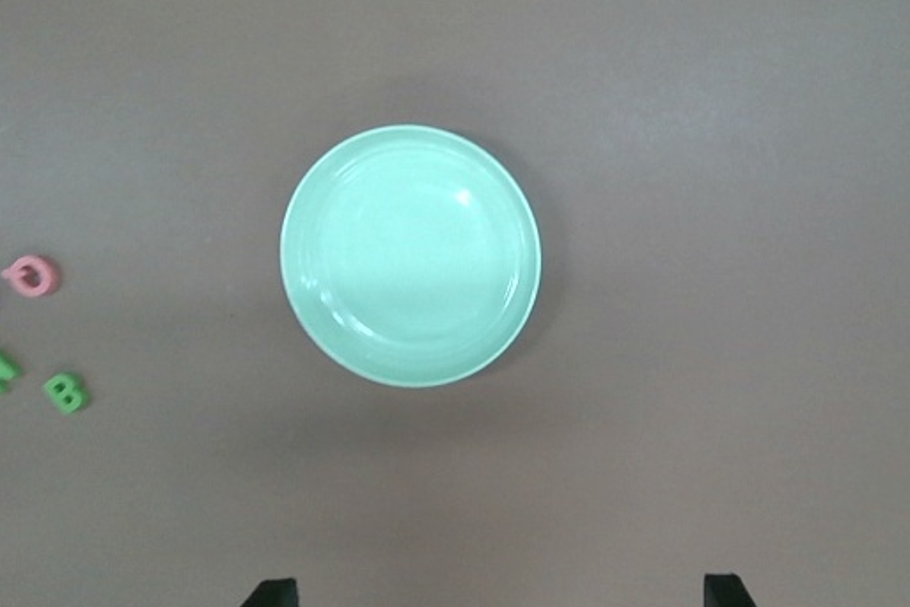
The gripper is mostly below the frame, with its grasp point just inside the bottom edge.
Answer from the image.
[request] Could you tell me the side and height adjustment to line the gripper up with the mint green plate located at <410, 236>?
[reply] left 92 millimetres; up 95 millimetres
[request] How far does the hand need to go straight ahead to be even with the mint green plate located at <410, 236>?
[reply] 390 millimetres
